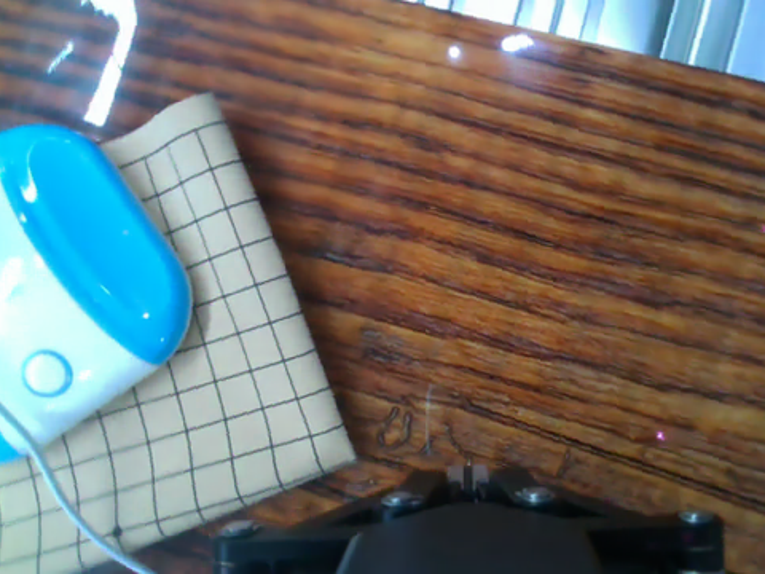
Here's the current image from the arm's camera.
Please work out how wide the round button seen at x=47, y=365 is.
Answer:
Close to 1.0 in.
